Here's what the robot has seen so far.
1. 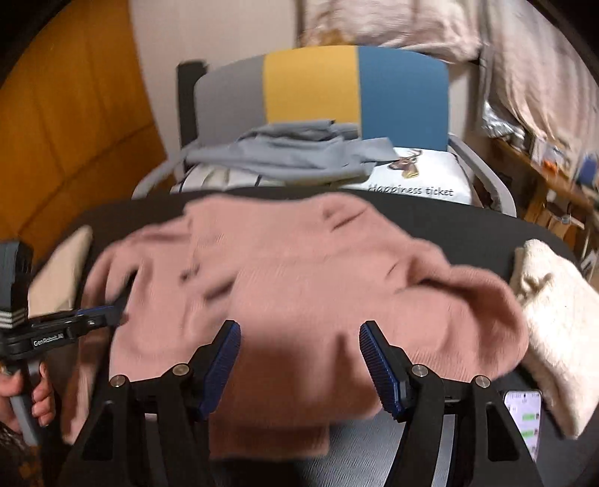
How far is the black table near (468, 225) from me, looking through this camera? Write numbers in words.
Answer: Thirty-three centimetres
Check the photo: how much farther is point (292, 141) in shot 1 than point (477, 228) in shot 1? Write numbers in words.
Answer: Forty-three centimetres
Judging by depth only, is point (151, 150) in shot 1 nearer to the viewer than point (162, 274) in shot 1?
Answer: No
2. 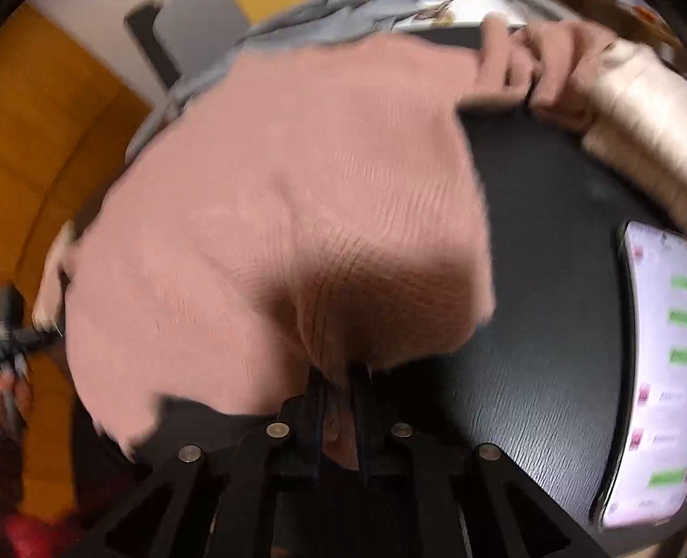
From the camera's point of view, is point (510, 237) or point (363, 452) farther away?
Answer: Point (510, 237)
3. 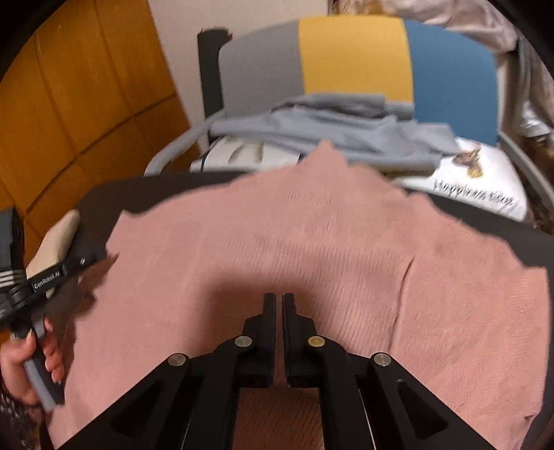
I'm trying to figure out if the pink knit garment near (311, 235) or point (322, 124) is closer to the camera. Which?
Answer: The pink knit garment near (311, 235)
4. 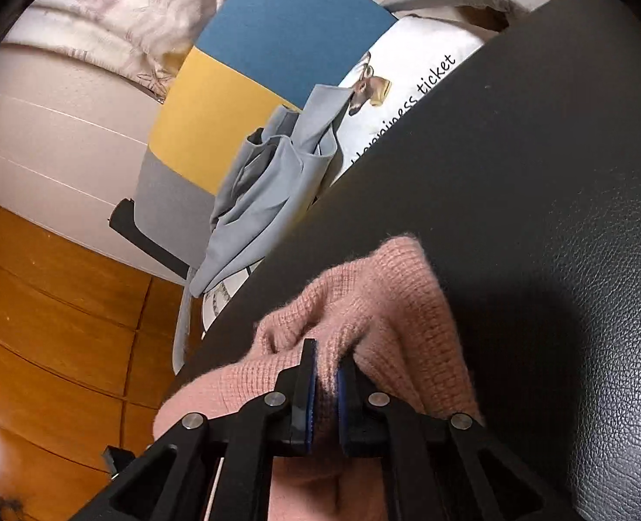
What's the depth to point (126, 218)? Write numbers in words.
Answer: Ninety-seven centimetres
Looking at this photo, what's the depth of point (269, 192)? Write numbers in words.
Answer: Fifty-eight centimetres
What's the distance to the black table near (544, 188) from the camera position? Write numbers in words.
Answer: Eight centimetres
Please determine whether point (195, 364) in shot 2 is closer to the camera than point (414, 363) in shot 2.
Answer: No
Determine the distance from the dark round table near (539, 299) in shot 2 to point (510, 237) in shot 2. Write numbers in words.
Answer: Four centimetres
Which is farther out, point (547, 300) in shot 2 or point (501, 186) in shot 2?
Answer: Point (501, 186) in shot 2
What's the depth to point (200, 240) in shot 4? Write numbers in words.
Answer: Ninety-two centimetres
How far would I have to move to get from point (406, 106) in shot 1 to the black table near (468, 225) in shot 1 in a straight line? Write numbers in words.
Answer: Sixty-four centimetres
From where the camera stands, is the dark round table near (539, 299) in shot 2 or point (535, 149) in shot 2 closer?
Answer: The dark round table near (539, 299) in shot 2
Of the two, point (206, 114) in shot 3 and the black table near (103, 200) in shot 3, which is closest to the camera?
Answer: The black table near (103, 200) in shot 3
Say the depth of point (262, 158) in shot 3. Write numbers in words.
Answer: Fifty-five centimetres
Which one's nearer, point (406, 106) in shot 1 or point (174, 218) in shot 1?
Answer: Point (174, 218) in shot 1
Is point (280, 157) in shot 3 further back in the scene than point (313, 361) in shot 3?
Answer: Yes
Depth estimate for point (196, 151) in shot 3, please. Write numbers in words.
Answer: One hundred thirty-five centimetres
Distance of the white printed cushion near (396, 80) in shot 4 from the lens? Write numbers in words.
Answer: Thirty-seven centimetres
